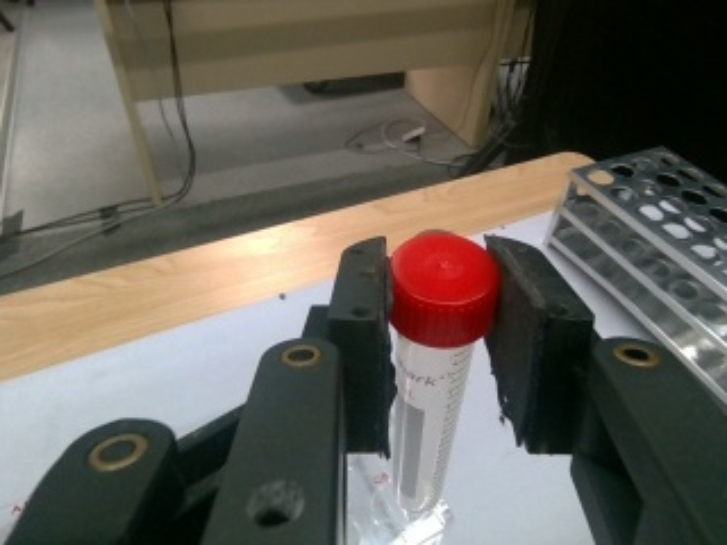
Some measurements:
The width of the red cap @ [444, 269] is 1.9cm.
